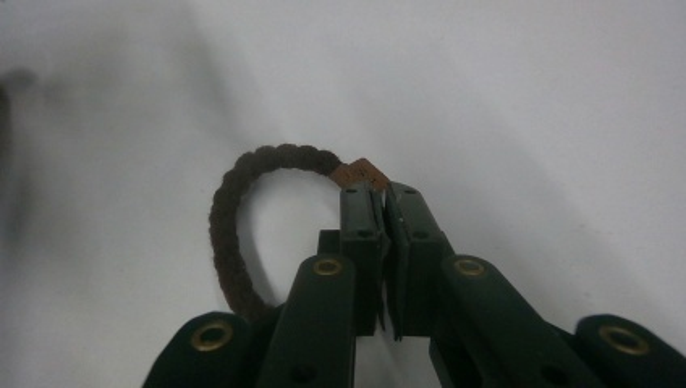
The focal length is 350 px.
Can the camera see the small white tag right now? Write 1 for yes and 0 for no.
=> 0
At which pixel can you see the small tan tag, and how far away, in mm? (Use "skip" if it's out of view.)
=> <361, 172>, 113 millimeters
